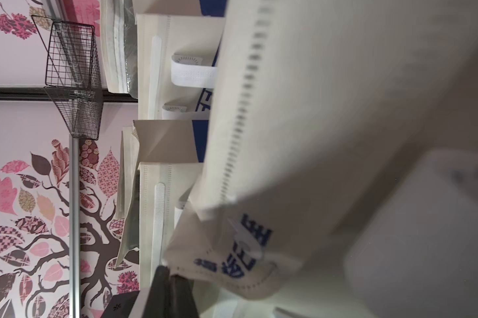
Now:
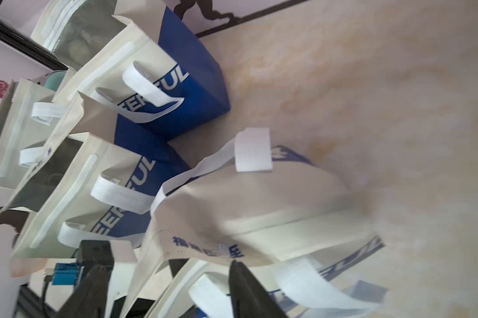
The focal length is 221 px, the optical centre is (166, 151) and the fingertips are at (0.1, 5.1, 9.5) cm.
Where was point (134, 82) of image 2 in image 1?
[182, 78]
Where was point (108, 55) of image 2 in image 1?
[147, 66]
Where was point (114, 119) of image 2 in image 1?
[190, 130]
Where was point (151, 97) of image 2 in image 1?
[212, 82]
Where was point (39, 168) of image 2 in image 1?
[128, 209]
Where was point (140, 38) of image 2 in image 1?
[159, 23]
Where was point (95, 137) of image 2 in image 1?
[149, 164]
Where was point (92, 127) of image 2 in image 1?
[160, 153]
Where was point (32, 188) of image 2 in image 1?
[133, 229]
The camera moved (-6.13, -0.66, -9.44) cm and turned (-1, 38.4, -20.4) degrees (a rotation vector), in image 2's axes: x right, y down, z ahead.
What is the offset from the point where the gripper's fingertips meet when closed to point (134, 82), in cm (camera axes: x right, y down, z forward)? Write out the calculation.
In image 1: (182, 78)
Lens distortion: small
Corrected for the turn = (182, 78) rotated by (1, -38.4, 20.4) degrees = (52, 44)
Disparity in x = 52 − 134 = -82 px
Pixels from centre = 52 − 166 = -114 px
Depth = (focal length × move right − pixels from centre × move ahead) ÷ disparity = (221 × (-6.13) − (-114) × (-9.44)) ÷ (-82) = (-1354.73 − 1076.16) ÷ (-82) = -2430.89 ÷ (-82) = 29.6 cm
Right of the camera ≈ -4.4 cm
Down from the camera ≈ -8.6 cm
From the fingertips = (right, down, depth) − fingertips = (-4.4, -8.6, 29.6) − (0.1, 5.1, 9.5) = (-4.5, -13.7, 20.1) cm
Is that point where the fingertips would close? no
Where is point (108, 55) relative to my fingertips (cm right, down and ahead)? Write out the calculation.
In image 1: (147, 66)
Lens distortion: small
Corrected for the turn = (147, 66) rotated by (1, -38.4, 20.4) degrees = (11, 2)
Disparity in x = 11 − 108 = -97 px
Pixels from centre = 11 − 166 = -155 px
Depth = (focal length × move right − pixels from centre × move ahead) ÷ disparity = (221 × (-6.13) − (-155) × (-9.44)) ÷ (-97) = (-1354.73 − 1463.2) ÷ (-97) = -2817.93 ÷ (-97) = 29.1 cm
Right of the camera ≈ -7.7 cm
Down from the camera ≈ -11.7 cm
From the fingertips = (right, down, depth) − fingertips = (-7.7, -11.7, 29.1) − (0.1, 5.1, 9.5) = (-7.8, -16.8, 19.6) cm
Is that point where the fingertips would close? no
